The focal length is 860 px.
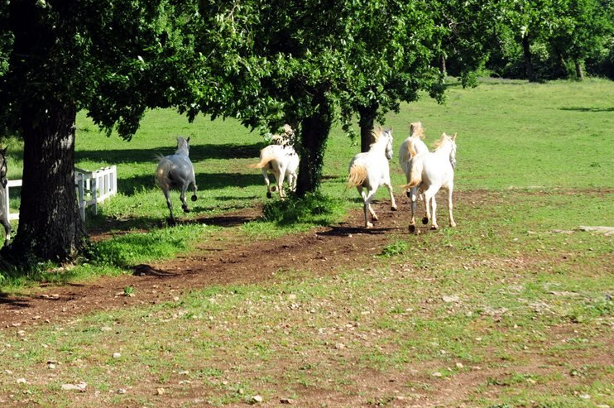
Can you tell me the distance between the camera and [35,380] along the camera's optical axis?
940 cm

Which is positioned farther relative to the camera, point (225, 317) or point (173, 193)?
point (173, 193)

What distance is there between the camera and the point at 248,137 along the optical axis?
5133 centimetres

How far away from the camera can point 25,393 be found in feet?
29.1

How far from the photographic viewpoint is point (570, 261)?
16147mm

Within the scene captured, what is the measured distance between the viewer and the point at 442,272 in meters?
15.5

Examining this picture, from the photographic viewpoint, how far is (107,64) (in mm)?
16616

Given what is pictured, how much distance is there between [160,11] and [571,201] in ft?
44.3

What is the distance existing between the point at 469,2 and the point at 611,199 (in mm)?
8040

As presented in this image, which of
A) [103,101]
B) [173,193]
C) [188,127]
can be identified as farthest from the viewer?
[188,127]

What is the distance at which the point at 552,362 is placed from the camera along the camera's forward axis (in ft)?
32.7

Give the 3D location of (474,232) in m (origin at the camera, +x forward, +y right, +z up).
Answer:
(19.97, 3.85, -0.64)

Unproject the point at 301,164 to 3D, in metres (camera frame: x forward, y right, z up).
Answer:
(26.16, -0.17, 1.21)

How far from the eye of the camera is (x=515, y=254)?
1711cm

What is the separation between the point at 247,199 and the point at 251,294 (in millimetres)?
14926

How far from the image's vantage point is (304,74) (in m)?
17.7

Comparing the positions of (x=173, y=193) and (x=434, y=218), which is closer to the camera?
(x=434, y=218)

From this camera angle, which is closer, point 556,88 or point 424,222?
point 424,222

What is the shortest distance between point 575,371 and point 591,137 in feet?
133

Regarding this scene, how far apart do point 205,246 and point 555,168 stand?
844 inches

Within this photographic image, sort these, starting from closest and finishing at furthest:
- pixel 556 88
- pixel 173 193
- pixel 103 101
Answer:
pixel 103 101 → pixel 173 193 → pixel 556 88

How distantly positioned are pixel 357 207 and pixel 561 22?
1078 cm

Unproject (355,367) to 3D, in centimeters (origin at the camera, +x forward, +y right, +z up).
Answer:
(990, 55, -186)
